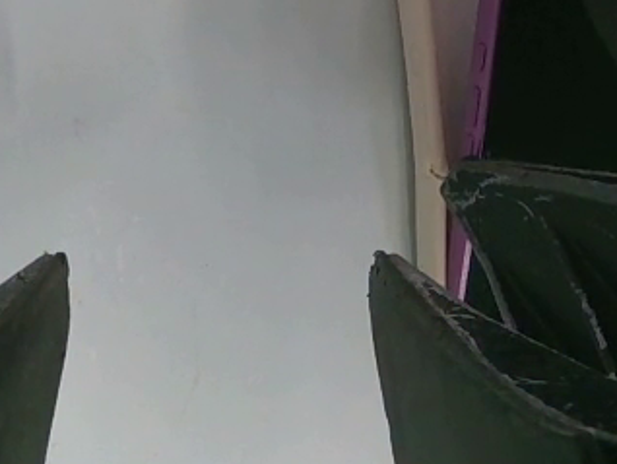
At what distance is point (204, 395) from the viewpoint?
219mm

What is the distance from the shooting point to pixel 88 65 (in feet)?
0.560

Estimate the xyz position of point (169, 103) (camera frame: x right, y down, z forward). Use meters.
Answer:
(-0.035, -0.033, 0.185)

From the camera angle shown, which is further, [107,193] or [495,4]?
[495,4]

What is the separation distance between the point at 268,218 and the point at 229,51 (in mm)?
49

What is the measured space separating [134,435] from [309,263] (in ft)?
0.230

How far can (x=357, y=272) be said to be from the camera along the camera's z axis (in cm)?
23.8

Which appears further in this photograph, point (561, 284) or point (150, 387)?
point (150, 387)

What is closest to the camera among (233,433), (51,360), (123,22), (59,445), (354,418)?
(51,360)

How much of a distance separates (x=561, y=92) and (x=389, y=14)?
6.0 centimetres

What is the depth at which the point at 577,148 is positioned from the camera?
0.245 meters

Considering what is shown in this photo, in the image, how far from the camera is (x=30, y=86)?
165 mm

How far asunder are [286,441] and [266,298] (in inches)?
2.04

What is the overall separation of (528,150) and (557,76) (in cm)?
2.3

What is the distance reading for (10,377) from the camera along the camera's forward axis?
0.106 m

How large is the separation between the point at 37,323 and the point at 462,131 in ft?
0.490

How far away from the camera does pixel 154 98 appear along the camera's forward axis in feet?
0.599

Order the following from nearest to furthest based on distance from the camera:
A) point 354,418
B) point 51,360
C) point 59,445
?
point 51,360, point 59,445, point 354,418

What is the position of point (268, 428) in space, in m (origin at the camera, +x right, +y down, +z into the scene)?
(-0.013, 0.060, 0.237)

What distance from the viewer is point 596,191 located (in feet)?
0.553

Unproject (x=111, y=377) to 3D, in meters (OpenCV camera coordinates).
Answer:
(-0.053, 0.039, 0.200)

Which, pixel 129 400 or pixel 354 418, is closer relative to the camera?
pixel 129 400

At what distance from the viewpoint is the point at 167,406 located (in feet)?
0.701
